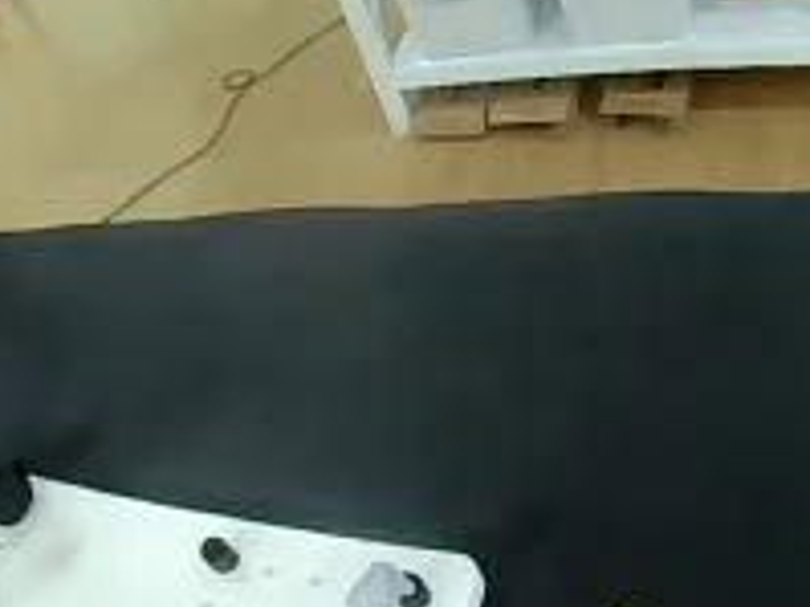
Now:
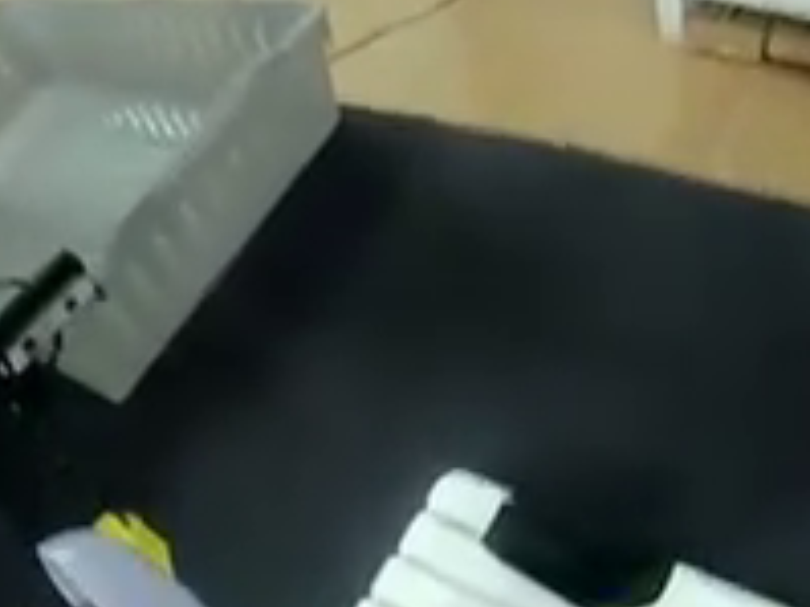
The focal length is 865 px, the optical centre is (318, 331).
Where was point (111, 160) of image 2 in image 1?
out of view
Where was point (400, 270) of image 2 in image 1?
out of view
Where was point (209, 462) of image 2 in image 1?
out of view
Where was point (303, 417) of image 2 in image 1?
out of view
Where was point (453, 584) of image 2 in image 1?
out of view
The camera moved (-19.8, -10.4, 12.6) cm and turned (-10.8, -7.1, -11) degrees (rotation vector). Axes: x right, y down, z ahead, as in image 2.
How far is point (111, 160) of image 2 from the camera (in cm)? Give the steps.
Same point in image 1: out of view, so can't triangulate
Depth ≈ 55.9 cm
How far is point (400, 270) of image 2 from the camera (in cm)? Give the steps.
Same point in image 1: out of view, so can't triangulate
Depth ≈ 41.0 cm
